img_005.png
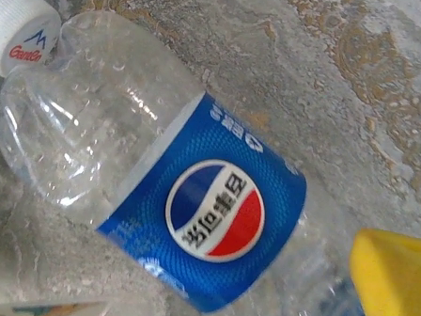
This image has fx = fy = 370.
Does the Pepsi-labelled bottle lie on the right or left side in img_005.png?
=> left
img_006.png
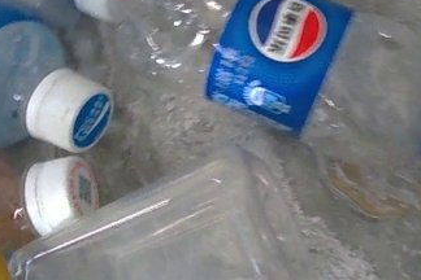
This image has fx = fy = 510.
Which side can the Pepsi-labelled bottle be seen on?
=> right
